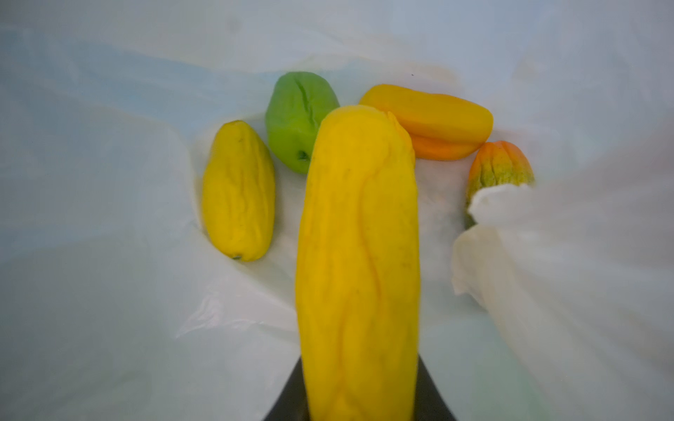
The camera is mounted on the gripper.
depth reading for the point at [86, 276]: 7.9 inches
depth reading for the point at [562, 138]: 9.4 inches
depth reading for the point at [430, 318]: 6.7 inches
